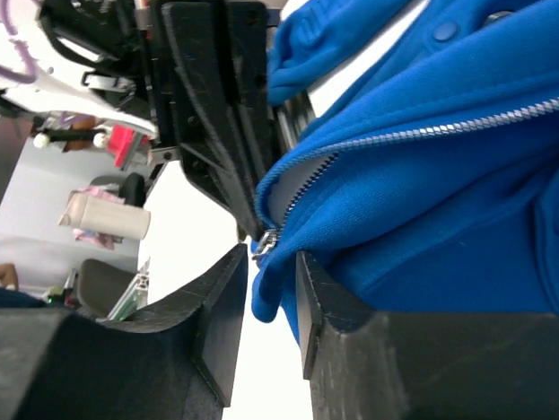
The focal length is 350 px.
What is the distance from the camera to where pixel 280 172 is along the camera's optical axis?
156mm

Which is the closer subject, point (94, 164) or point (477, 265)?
point (477, 265)

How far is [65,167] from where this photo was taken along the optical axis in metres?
2.362

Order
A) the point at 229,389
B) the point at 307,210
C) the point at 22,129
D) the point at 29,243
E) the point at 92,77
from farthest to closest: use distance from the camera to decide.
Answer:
the point at 29,243 → the point at 22,129 → the point at 92,77 → the point at 307,210 → the point at 229,389

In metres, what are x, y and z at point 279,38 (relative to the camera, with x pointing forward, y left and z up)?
(0.458, 0.000, 0.225)

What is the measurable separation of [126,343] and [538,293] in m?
0.188

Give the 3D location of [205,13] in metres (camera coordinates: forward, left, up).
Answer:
(0.176, 0.038, 0.099)

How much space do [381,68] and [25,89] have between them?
383 millimetres

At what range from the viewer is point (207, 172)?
0.224 metres

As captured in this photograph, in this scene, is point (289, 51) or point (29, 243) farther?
point (29, 243)

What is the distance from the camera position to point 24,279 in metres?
2.378

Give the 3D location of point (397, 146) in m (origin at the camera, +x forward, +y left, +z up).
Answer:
(0.134, -0.045, 0.024)

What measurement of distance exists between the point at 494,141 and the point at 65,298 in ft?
8.436

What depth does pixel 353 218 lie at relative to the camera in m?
0.134

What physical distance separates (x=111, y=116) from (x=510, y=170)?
0.416 metres

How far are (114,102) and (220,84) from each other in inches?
7.81

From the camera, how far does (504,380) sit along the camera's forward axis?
0.030 meters

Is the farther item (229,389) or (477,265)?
(477,265)

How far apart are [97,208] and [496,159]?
83.4cm

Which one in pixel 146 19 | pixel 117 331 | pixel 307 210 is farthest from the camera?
pixel 146 19

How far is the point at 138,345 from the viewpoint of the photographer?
0.045m

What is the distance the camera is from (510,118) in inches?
4.55

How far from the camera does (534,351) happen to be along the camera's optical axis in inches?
1.23
